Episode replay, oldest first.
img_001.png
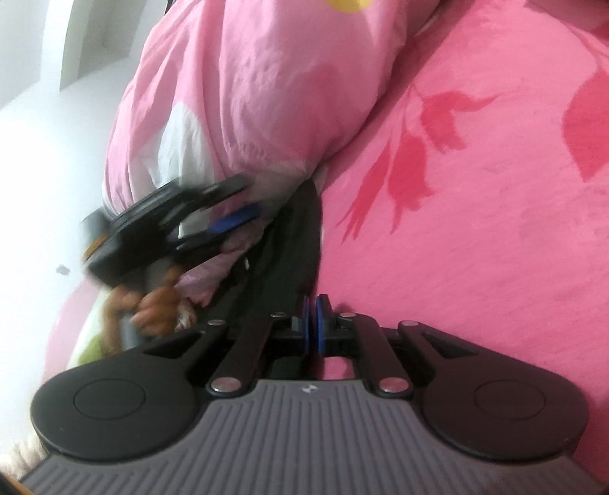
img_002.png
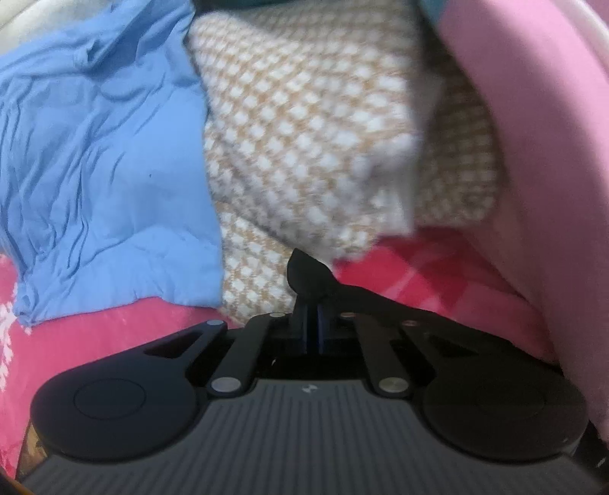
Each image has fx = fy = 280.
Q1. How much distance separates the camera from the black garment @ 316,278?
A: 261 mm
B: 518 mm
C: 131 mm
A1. C

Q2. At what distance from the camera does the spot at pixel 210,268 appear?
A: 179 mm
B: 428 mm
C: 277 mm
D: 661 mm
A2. A

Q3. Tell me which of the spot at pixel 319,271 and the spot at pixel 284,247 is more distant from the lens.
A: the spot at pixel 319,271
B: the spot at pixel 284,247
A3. B

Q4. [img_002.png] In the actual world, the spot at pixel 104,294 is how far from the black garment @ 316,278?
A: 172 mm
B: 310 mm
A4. A

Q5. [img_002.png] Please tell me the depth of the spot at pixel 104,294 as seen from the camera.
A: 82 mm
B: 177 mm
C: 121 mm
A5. B

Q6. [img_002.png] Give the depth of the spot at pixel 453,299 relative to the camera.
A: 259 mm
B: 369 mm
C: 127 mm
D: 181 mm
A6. D

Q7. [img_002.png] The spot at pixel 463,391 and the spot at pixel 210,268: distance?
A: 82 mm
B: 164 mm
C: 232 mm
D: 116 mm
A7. B

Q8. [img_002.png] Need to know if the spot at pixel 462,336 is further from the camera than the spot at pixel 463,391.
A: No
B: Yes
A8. B

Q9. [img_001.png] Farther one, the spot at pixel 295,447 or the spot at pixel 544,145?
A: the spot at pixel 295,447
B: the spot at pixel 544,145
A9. B

